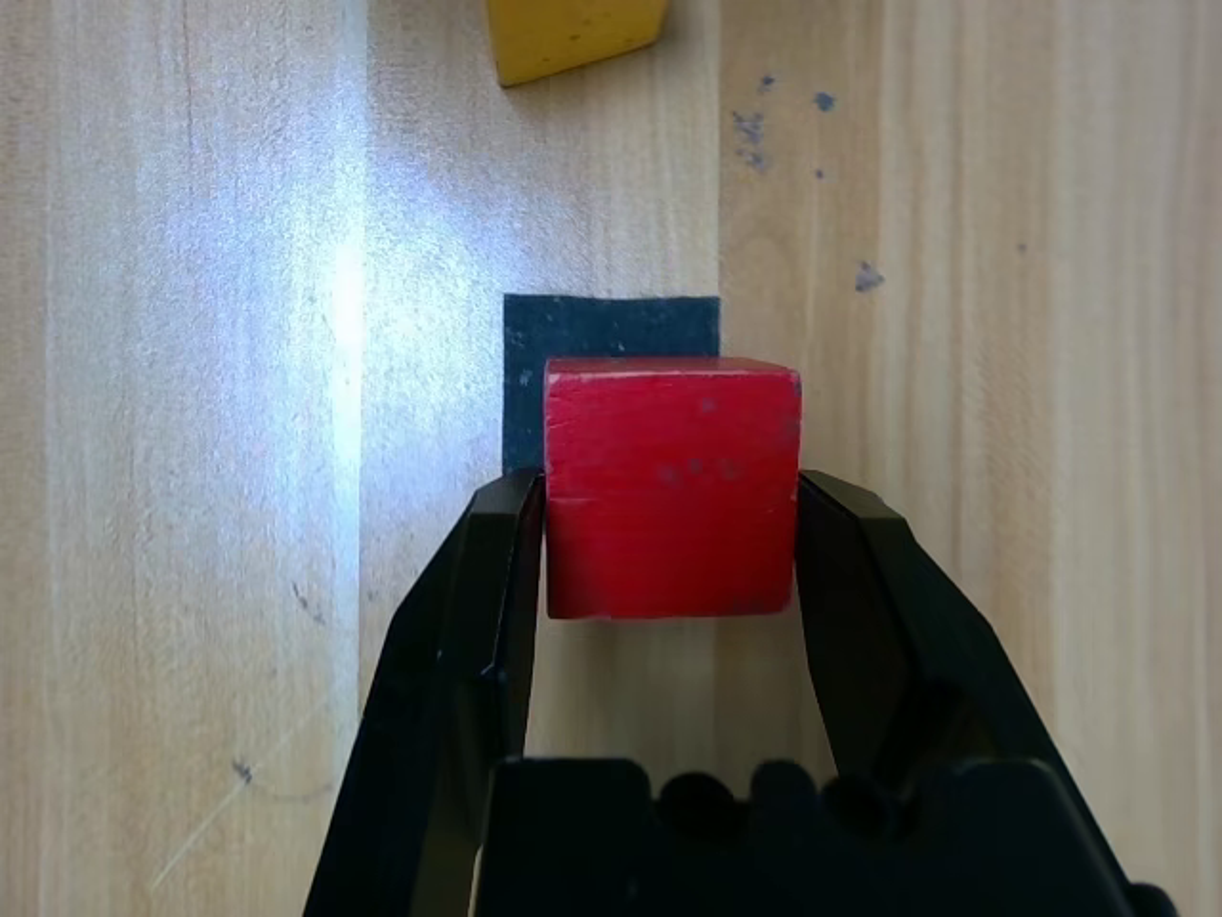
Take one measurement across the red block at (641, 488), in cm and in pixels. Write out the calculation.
Real span ≈ 3.8 cm
Edges: (547, 488), (797, 488)
Apparent span = 797 − 547 = 250 px
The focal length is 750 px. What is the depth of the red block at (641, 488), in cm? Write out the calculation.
Distance from the camera = focal length × real span ÷ apparent span = 750 × 3.8 ÷ 250 = 11.4 cm
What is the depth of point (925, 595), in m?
0.089
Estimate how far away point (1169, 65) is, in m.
0.176
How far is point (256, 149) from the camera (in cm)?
16.6
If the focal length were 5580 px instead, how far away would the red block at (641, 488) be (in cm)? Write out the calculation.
Distance from the camera = focal length × real span ÷ apparent span = 5580 × 3.8 ÷ 250 = 84.8 cm
